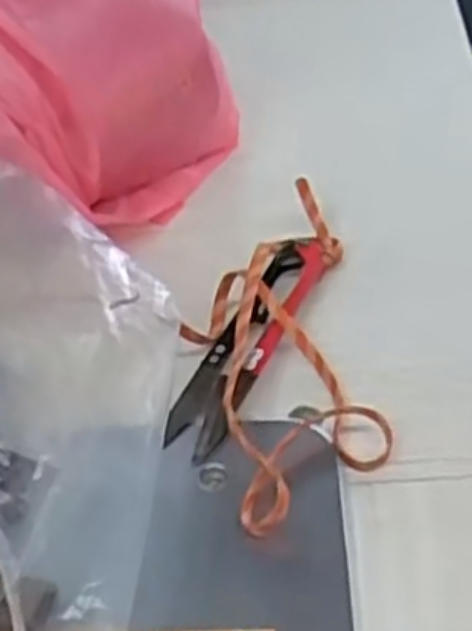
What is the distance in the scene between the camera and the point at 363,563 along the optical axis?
28.7 centimetres

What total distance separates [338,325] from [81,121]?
0.126 m

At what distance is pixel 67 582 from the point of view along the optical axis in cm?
28.3

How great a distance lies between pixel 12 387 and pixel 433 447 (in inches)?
5.35

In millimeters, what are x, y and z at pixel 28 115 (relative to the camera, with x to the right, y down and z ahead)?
(-75, -72, 365)

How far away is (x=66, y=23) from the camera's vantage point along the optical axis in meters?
0.375

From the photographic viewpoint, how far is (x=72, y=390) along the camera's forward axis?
0.321 m

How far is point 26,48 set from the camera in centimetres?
36.6

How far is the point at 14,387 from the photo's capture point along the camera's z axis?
32.1cm

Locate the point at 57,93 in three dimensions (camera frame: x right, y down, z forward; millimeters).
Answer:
(-66, -82, 373)

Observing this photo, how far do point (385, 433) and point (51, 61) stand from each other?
0.182 meters

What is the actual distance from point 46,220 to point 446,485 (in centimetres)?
16.4

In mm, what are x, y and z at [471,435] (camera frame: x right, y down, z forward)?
(75, 38, 318)

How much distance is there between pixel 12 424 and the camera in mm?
311

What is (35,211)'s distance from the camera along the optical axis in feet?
1.155

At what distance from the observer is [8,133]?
367 mm
